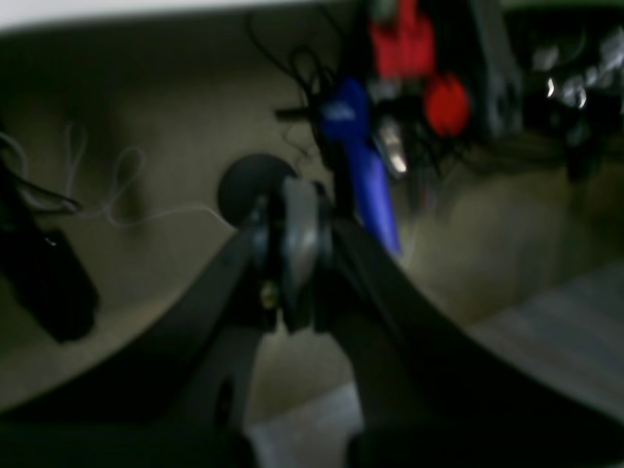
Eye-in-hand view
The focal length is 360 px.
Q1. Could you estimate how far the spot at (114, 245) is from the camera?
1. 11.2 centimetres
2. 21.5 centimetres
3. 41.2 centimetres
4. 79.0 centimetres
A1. 4.

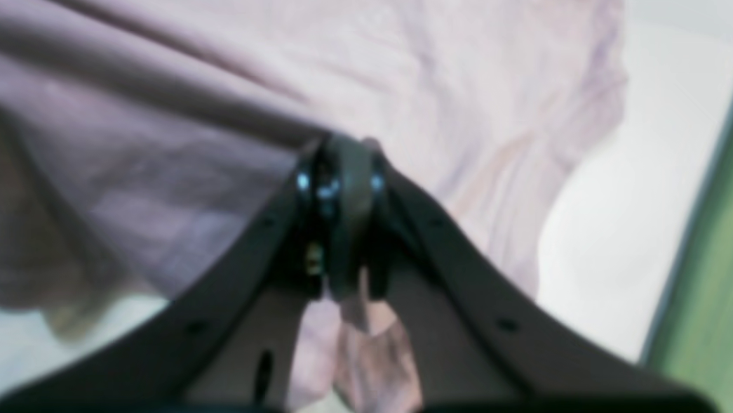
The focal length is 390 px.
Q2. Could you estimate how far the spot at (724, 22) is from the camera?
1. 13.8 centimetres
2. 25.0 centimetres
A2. 2.

